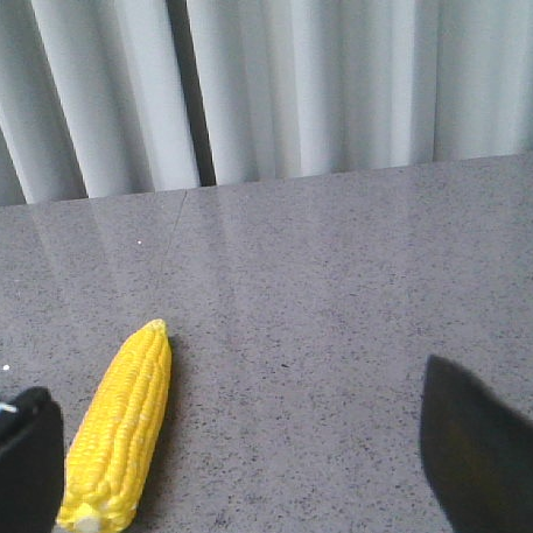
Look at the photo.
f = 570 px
Q1. How far to the side of the end effector does the corn lie? Round it.
A1. Left by 7 centimetres

Q2. After going 9 centimetres forward, am I still short of the corn?
A2. Yes

Q3. vertical offset, wrist-cam image, gripper line to the corn
Round it.
A3. Down by 14 centimetres

